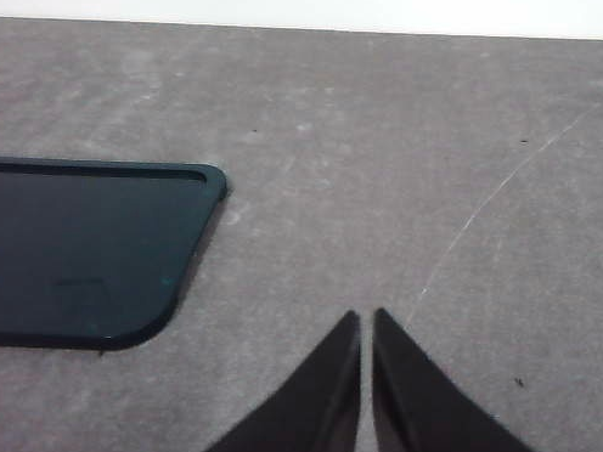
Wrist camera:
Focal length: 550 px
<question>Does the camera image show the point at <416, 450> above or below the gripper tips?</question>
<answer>In the camera image, the point at <416, 450> is below the gripper tips.</answer>
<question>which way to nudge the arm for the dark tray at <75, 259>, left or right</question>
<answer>I'd say left.</answer>
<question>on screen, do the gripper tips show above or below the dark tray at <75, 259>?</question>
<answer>In the image, the gripper tips are below the dark tray at <75, 259>.</answer>
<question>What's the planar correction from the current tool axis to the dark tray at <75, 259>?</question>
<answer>Move 16.1 centimeters left and 7.2 centimeters down.</answer>
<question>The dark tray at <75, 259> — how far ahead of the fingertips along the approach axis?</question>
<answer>Approx. 17.0 centimeters.</answer>
